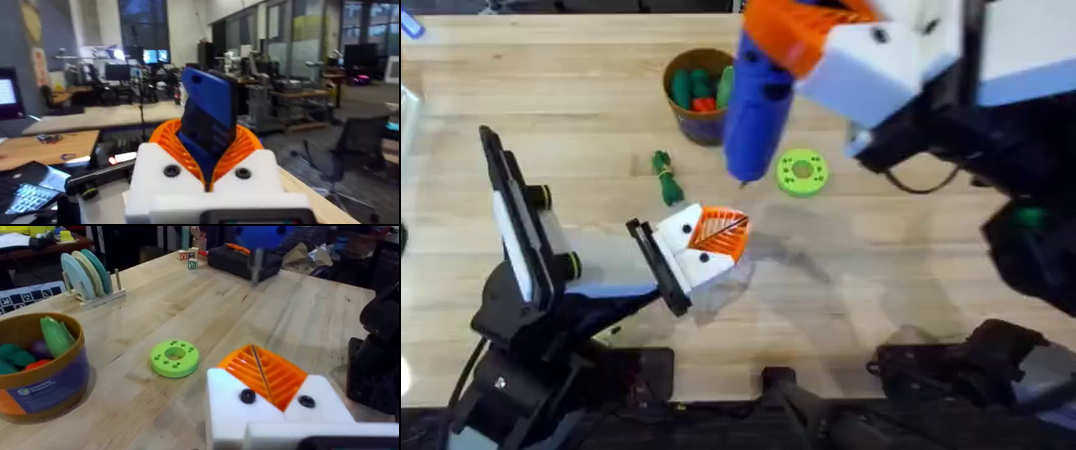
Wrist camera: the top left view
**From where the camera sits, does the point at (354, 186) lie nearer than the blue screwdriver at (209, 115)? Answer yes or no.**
No

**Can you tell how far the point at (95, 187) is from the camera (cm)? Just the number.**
29.7

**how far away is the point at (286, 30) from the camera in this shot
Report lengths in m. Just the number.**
5.089

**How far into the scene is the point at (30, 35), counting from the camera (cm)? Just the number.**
275.6

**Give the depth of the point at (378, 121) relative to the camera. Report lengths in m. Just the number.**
1.509

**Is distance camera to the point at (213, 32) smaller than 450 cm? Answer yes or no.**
No

